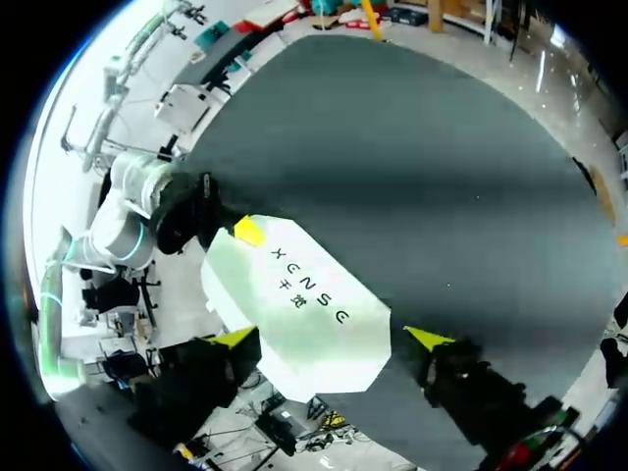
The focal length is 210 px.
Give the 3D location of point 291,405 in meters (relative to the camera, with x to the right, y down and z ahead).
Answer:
(-0.193, 0.815, 0.854)

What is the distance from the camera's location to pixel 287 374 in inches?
6.41

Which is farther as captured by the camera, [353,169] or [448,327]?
[353,169]

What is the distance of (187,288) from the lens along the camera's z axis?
1.634 meters

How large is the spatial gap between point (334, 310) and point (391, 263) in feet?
0.365

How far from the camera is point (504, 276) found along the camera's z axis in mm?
221

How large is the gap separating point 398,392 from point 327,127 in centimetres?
48.4

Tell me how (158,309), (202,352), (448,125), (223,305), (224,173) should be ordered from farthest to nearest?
(158,309) > (224,173) > (448,125) > (223,305) > (202,352)

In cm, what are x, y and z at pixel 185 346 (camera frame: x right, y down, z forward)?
(-6.1, 4.1, 6.6)

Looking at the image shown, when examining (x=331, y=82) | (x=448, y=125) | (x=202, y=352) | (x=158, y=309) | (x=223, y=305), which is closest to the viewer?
(x=202, y=352)

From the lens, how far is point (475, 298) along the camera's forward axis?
0.237 metres

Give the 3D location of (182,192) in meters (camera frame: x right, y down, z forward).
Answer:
(-0.211, -0.085, 0.233)

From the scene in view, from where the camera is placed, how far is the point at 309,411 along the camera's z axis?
883 millimetres

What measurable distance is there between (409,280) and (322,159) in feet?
0.809

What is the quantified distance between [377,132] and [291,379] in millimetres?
371

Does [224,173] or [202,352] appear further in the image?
[224,173]

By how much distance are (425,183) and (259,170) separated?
0.316m

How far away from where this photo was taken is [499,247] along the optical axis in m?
0.227

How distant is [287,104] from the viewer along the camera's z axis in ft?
1.249

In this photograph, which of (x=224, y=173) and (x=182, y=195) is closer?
(x=182, y=195)

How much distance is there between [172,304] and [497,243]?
8.584ft

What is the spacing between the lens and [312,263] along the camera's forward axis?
0.278m

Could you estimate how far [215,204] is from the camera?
25.4cm
